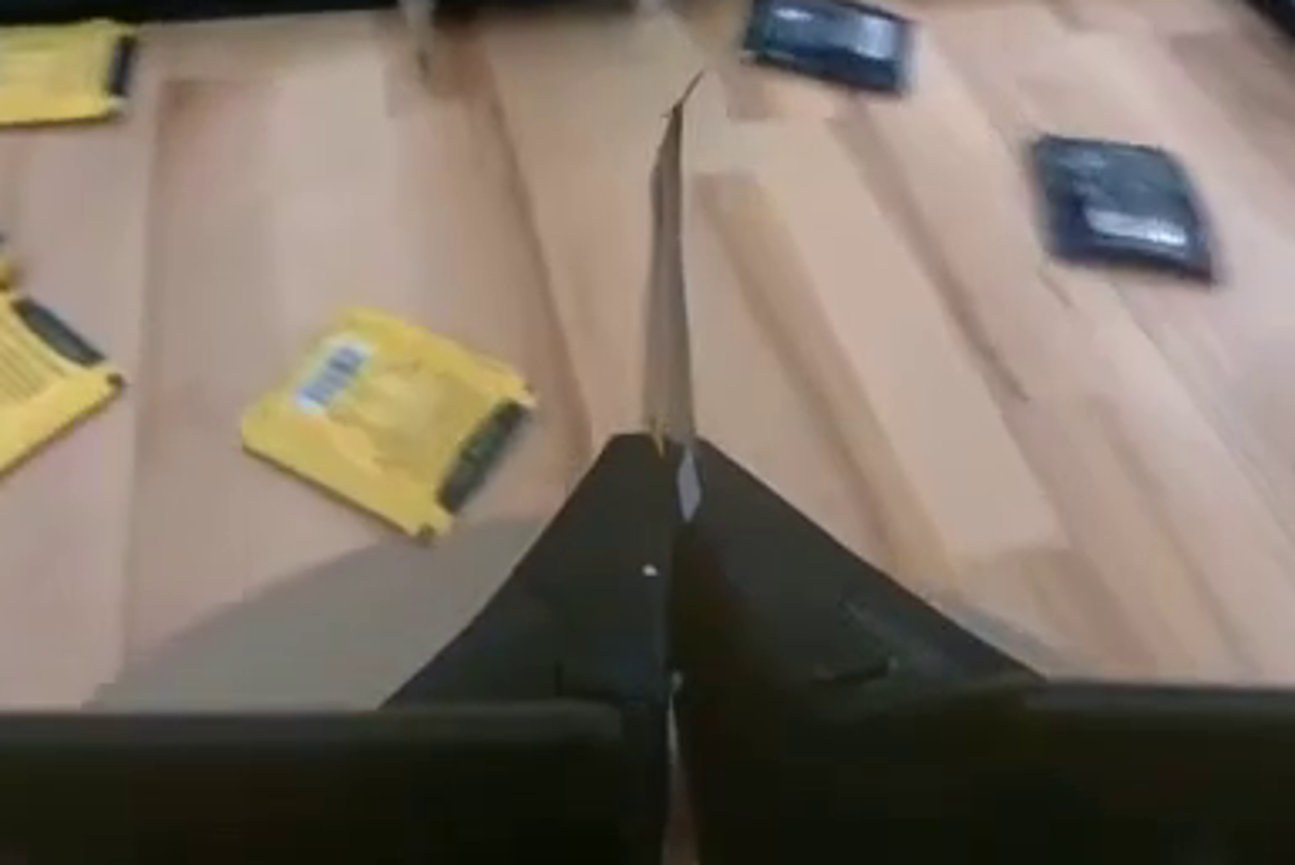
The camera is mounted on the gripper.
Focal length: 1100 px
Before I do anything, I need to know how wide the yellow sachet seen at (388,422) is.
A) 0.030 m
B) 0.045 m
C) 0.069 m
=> C
